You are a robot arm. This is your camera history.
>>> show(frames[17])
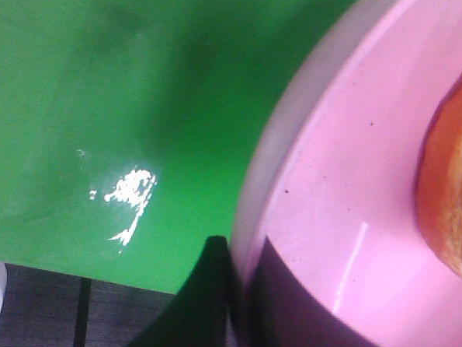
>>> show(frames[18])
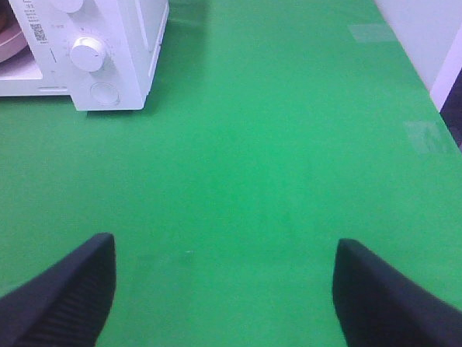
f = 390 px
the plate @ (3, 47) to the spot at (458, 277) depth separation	6 inches
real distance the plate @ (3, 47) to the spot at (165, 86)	9 inches
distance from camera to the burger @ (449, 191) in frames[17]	5 inches
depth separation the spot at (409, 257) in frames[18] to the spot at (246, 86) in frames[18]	7 inches
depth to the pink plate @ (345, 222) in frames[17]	5 inches
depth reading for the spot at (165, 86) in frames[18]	23 inches
